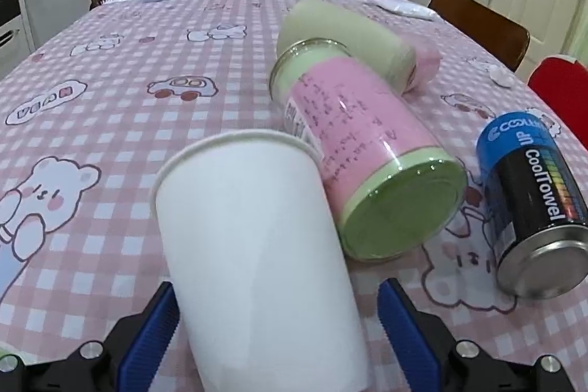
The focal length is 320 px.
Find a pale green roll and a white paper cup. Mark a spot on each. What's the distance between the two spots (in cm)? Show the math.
Pale green roll: pixel (313, 17), depth: about 22.2 cm
White paper cup: pixel (247, 227), depth: about 9.3 cm
Gap in the image plane: about 15.8 cm
Depth gap = 22.2 - 9.3 = 12.9 cm
Distance = sqrt(gap in the image plane^2 + depth gap^2) = sqrt(15.8^2 + 12.9^2) = 20.4 cm
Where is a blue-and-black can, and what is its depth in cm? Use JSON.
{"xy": [546, 239], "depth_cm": 10.7}
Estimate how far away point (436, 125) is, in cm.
25.3
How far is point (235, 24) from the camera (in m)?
0.395
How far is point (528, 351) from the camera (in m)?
0.119
